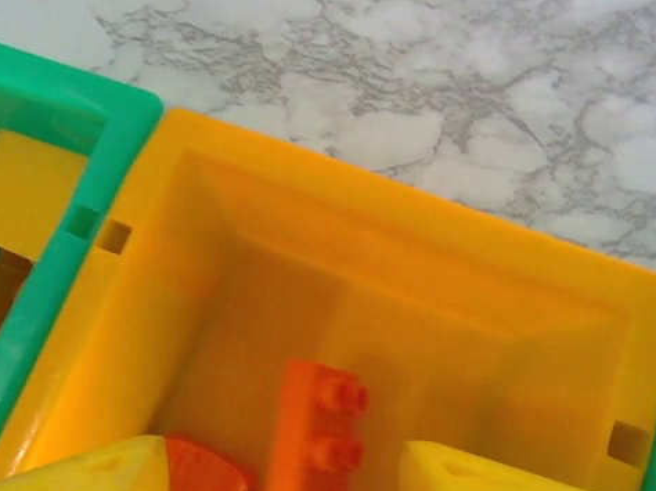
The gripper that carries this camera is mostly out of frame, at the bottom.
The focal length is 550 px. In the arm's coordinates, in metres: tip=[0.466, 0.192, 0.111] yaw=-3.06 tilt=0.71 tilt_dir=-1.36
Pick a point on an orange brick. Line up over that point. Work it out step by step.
Orange brick: at (317, 434)
Spot straight below the gripper: (305, 447)
Error right in the image ≈ 0.003 m
Error up in the image ≈ 0.003 m
Image right, in the arm's axes = (cos(yaw), sin(yaw)) = (cos(-3.06), sin(-3.06)) = (-0.997, -0.082)
Image up, in the arm's axes = (-sin(yaw), cos(yaw)) = (0.082, -0.997)
Move = error right · image right + error up · image up = 0.003 · (-0.997, -0.082) + 0.003 · (0.082, -0.997) = (-0.003, -0.003) m
Target = tip + move = (0.466, 0.192) + (-0.003, -0.003) = (0.463, 0.189) m
Length of the move = √((-0.003)² + (-0.003)²) = 0.004 m
Already lined up (within 0.02 m)? 0.004 < 0.02, so yes
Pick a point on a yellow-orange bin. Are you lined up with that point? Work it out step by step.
Yellow-orange bin: at (392, 239)
Spot straight below the gripper: (305, 447)
Error right in the image ≈ 0.022 m
Error up in the image ≈ 0.048 m
Image right, in the arm's axes = (cos(yaw), sin(yaw)) = (cos(-3.06), sin(-3.06)) = (-0.997, -0.082)
Image up, in the arm's axes = (-sin(yaw), cos(yaw)) = (0.082, -0.997)
Move = error right · image right + error up · image up = 0.022 · (-0.997, -0.082) + 0.048 · (0.082, -0.997) = (-0.018, -0.050) m
Target = tip + move = (0.466, 0.192) + (-0.018, -0.050) = (0.448, 0.142) m
Length of the move = √((-0.018)² + (-0.050)²) = 0.053 m
Lined up (within 0.02 m)? 0.053 ≥ 0.02, so no
